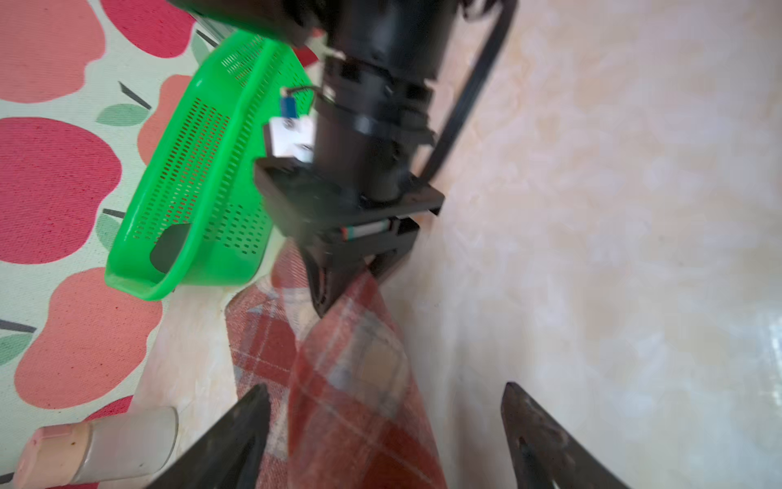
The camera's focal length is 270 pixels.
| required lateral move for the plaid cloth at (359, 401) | left |
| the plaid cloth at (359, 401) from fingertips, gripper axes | 15 mm left; 51 mm down; 32 mm forward |
